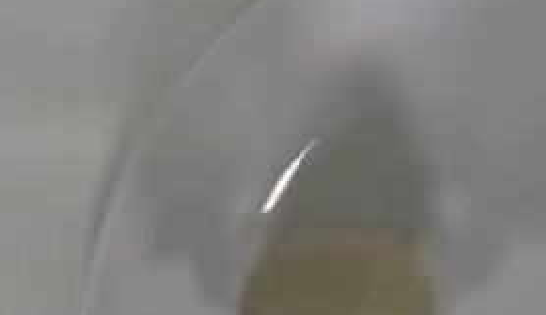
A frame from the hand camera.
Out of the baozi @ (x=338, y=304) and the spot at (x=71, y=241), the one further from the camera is the spot at (x=71, y=241).
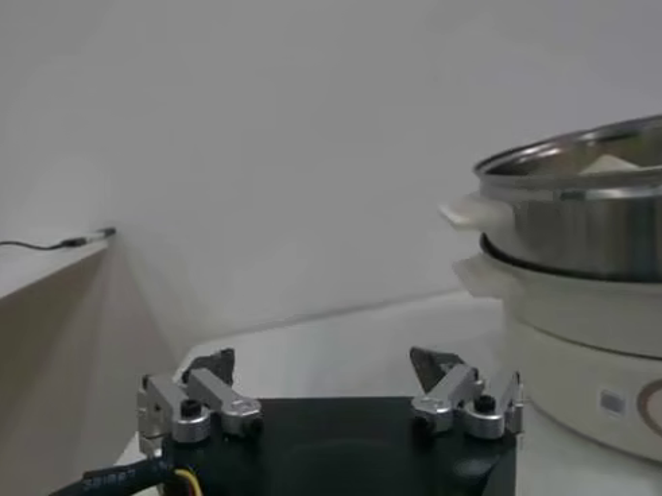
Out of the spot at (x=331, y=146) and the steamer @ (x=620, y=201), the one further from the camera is the spot at (x=331, y=146).
